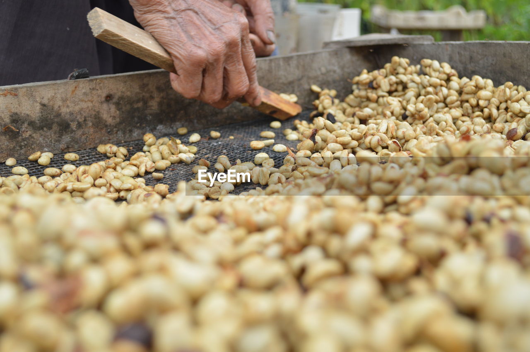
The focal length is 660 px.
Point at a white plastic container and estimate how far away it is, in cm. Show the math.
Location: (315, 25)
Edge pixels: (304, 52), (323, 3)
Span in the image = √((323 − 304)² + (52 − 3)²) = 53 px
Real span ≈ 10.6 cm
Depth = focal length × real span ÷ span in the image = 660 × 10.6 ÷ 53 = 132.0 cm
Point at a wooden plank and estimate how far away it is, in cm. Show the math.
Location: (163, 58)
Edge pixels: (88, 20), (297, 113)
Span in the image = √((297 − 88)² + (113 − 20)²) = 229 px
Real span ≈ 26.0 cm
Depth = focal length × real span ÷ span in the image = 660 × 26.0 ÷ 229 = 74.9 cm
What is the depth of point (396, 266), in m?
0.49
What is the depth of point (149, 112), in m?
0.85
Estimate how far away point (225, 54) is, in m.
0.79
